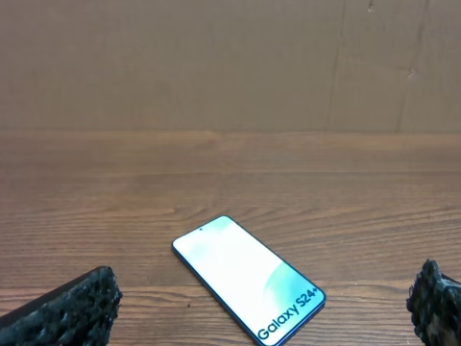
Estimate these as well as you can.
Prompt: Which way and how far, horizontally and vertically, to line the fingers up with the phone? Reply in plain English.
Response: 0.003 metres to the left and 0.146 metres down, then it's aligned.

Prompt: What's the depth to the phone? Tell me briefly.
Response: Maybe 0.277 metres.

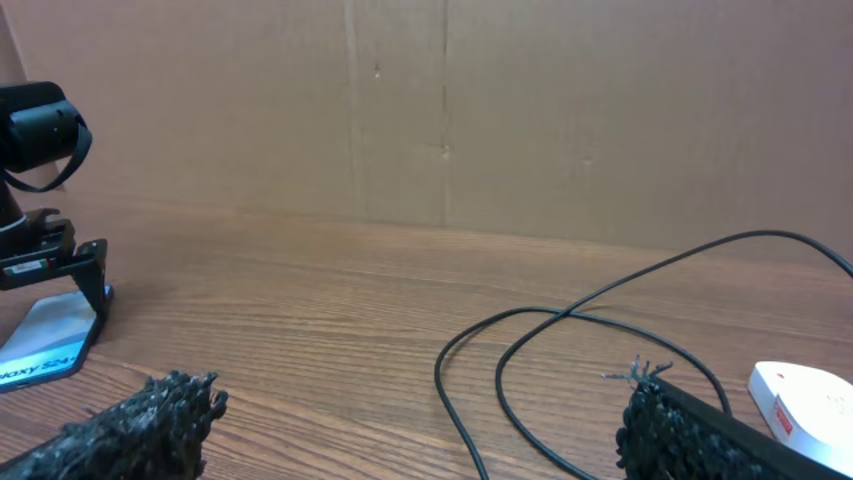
Prompt: Which way and how far, horizontally and vertically, to line the fingers up with the white adapter? Reply in plain English.
Response: 0.267 metres to the right and 0.156 metres down, then it's aligned.

Prompt: What's the depth to the white adapter? Tell me briefly.
Response: Maybe 0.301 metres.

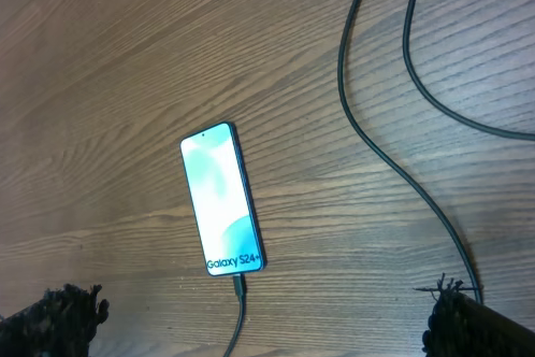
Prompt: What's the depth to the phone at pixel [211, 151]? Tell me briefly.
Response: Maybe 0.378 metres.

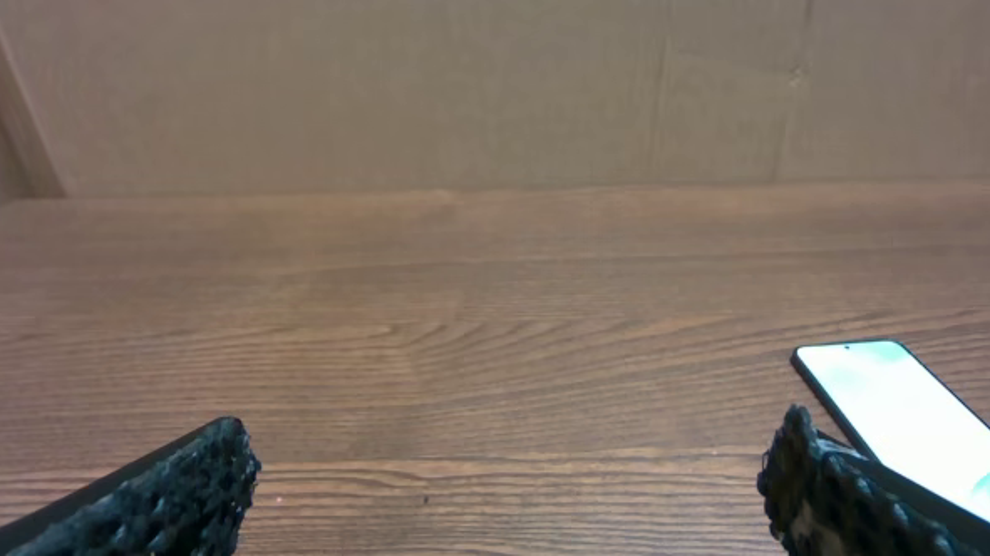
Prompt: What's the depth to the phone? Tell me briefly.
Response: Maybe 0.305 metres.

